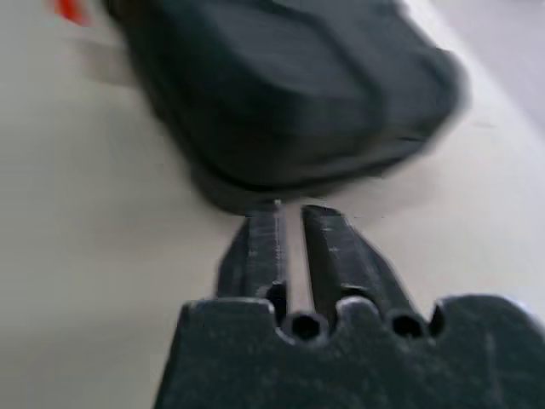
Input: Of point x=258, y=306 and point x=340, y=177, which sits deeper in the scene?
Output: point x=340, y=177
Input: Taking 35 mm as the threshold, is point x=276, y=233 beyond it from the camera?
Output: yes
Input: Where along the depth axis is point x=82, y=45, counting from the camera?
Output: 170 mm
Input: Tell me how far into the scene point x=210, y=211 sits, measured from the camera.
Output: 147 mm
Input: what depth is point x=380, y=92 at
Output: 136 mm
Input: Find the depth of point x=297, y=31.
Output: 143 mm
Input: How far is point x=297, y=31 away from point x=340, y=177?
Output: 69 mm
